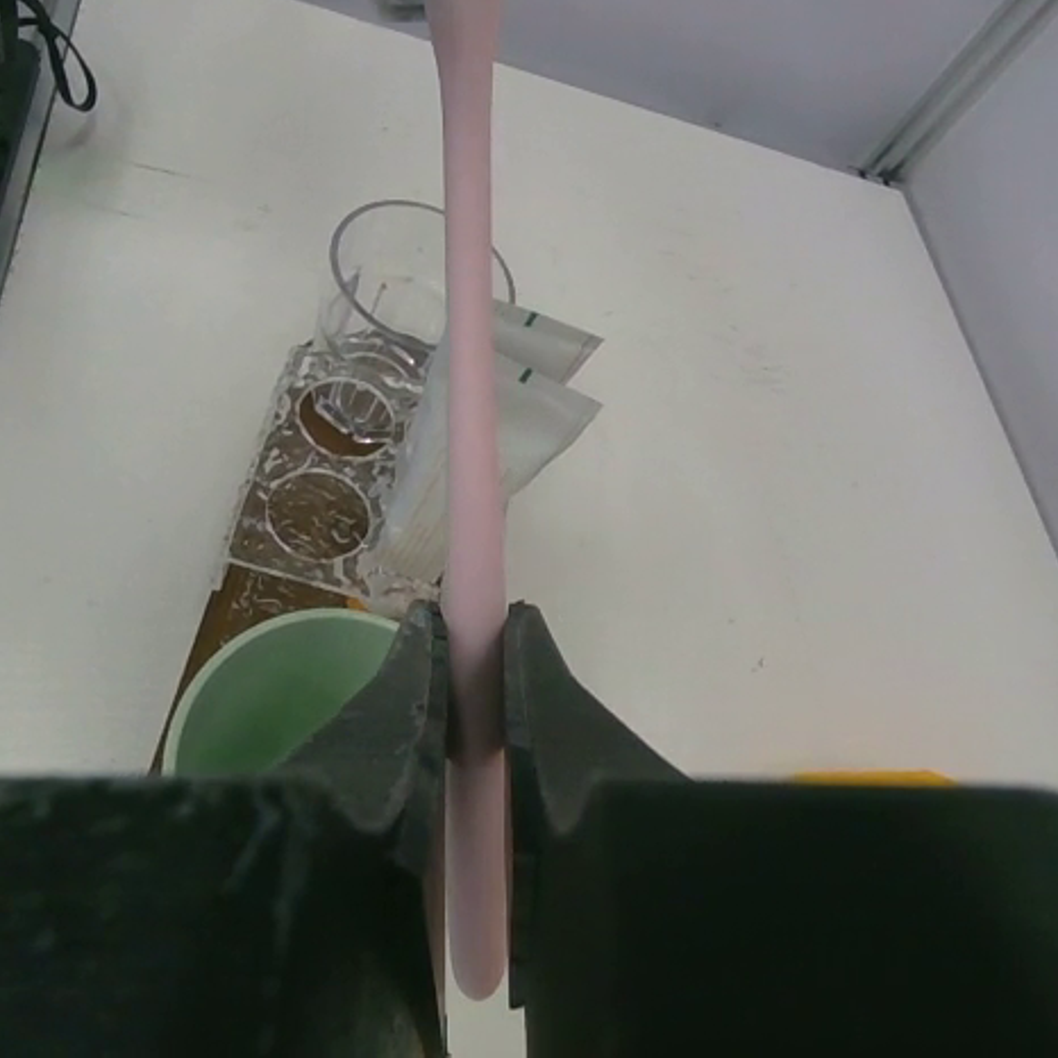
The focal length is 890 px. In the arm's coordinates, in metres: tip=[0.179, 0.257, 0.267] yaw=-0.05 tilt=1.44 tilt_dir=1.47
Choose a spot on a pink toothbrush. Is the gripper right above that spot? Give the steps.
Pink toothbrush: pixel (468, 309)
Going straight down, the gripper lands at: (259, 869)
Error right in the image ≈ -0.017 m (measured parallel to the ground, though from here the point appears right of the landing spot)
Error up in the image ≈ 0.030 m
Image right, in the arm's axes = (cos(yaw), sin(yaw)) = (cos(-0.05), sin(-0.05)) = (0.999, -0.050)
Image up, in the arm's axes = (-sin(yaw), cos(yaw)) = (0.050, 0.999)
Move = error right · image right + error up · image up = -0.017 · (0.999, -0.050) + 0.030 · (0.050, 0.999) = (-0.015, 0.031) m
Goal = tip + move = (0.179, 0.257) + (-0.015, 0.031) = (0.164, 0.288) m
Distance to move = √((-0.015)² + 0.031²) = 0.034 m
Lined up (within 0.02 m)? 0.034 ≥ 0.02, so no
